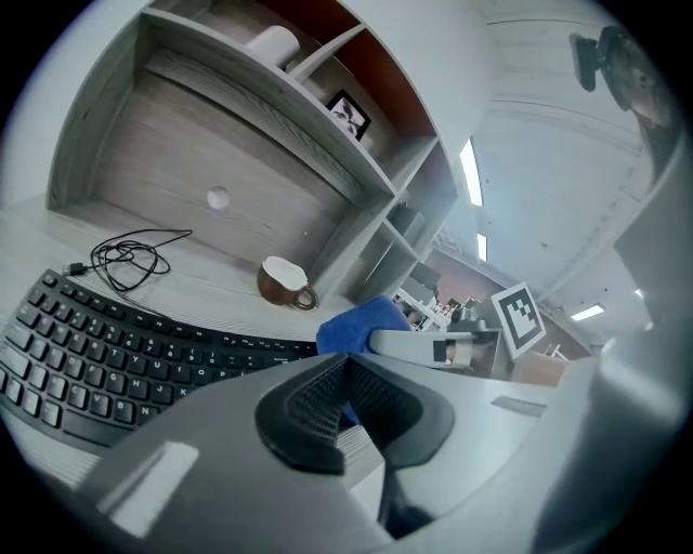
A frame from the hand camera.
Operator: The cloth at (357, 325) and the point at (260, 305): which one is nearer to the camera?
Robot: The cloth at (357, 325).
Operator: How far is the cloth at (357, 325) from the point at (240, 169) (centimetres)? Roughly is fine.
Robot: 38 centimetres.
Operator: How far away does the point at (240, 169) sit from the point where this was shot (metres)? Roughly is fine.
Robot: 0.28 metres.
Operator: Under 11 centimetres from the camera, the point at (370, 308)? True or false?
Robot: False.
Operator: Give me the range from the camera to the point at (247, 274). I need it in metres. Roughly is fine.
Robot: 0.34 metres.
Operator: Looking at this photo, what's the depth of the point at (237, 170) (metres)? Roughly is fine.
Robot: 0.28 metres.
